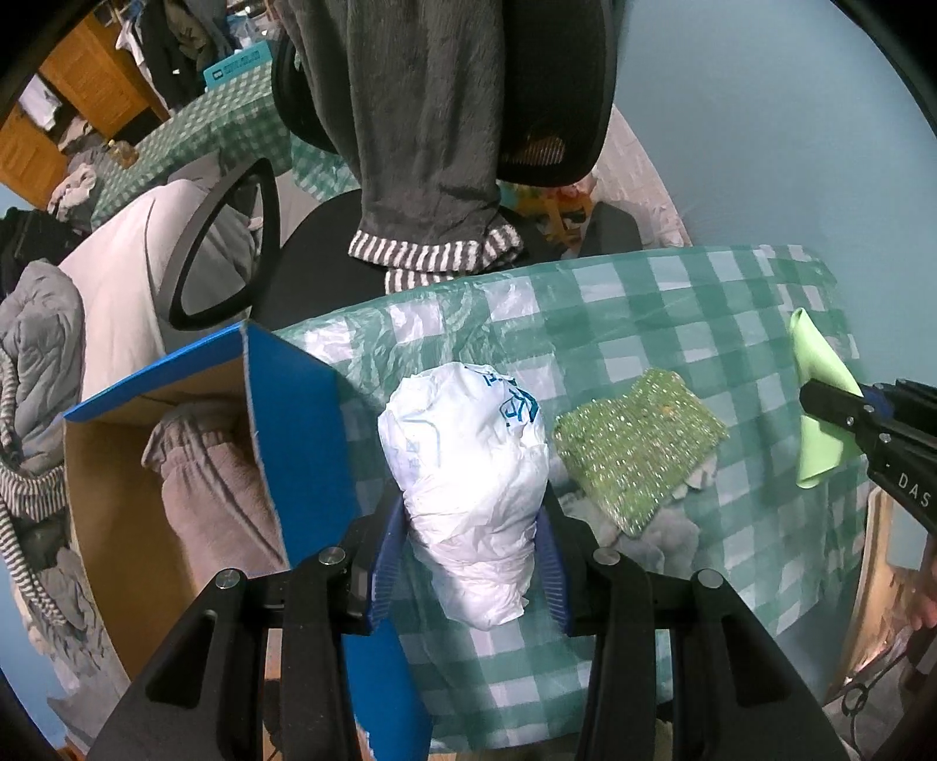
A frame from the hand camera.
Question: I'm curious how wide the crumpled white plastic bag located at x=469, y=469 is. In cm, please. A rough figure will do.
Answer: My estimate is 4 cm.

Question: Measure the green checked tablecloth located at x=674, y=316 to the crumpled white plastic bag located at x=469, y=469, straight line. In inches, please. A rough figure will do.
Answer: It comes to 9 in.

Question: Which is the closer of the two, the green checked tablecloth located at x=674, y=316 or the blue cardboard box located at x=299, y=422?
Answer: The closer one is the blue cardboard box.

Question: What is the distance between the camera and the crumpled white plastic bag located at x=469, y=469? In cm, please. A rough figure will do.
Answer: Roughly 9 cm.

